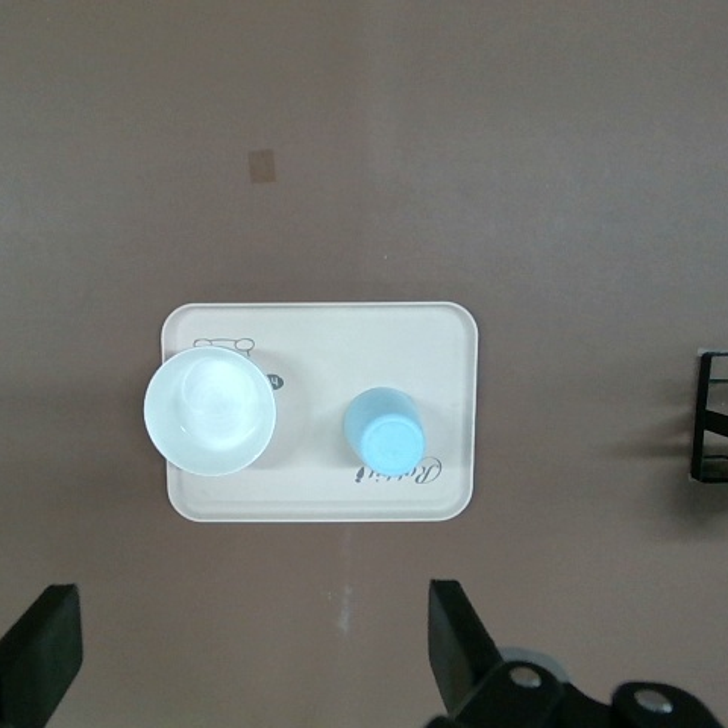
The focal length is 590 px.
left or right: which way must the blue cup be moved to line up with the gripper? Left.
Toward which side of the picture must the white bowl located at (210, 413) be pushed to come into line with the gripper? Right.
